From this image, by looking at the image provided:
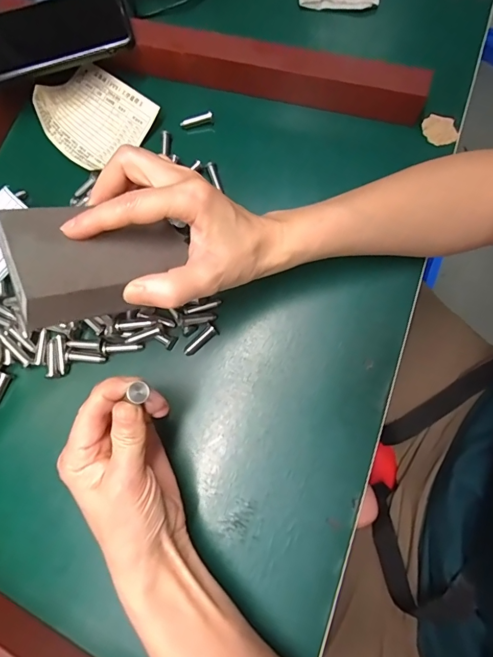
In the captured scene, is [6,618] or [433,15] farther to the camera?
[433,15]

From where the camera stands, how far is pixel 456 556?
1.216 feet

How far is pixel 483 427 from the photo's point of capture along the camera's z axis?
0.40 m

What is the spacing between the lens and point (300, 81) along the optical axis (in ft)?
1.06

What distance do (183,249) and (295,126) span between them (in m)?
0.20

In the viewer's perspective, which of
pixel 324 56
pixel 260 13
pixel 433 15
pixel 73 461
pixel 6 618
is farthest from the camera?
pixel 260 13

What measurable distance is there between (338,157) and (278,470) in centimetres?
28.7

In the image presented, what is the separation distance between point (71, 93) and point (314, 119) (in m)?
0.23

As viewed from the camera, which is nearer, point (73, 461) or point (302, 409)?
point (73, 461)

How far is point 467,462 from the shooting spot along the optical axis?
382 mm

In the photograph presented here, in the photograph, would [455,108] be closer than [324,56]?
No

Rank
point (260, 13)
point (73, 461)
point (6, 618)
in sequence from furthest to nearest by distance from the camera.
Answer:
point (260, 13)
point (6, 618)
point (73, 461)

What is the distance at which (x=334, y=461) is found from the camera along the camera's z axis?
1.000ft

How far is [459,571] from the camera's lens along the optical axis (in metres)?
0.37

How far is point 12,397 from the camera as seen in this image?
0.33 metres

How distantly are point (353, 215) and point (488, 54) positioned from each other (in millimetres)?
1283

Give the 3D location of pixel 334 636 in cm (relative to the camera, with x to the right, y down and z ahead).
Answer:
(9.1, 31.5, 45.4)

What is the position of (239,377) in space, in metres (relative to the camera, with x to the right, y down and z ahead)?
(-0.005, 0.036, 0.318)

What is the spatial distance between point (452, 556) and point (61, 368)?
36.3 cm

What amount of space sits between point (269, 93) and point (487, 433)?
14.58 inches

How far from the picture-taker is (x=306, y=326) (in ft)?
1.05

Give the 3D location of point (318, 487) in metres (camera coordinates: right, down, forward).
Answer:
(0.050, 0.111, 0.301)

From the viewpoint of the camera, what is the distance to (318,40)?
0.40m
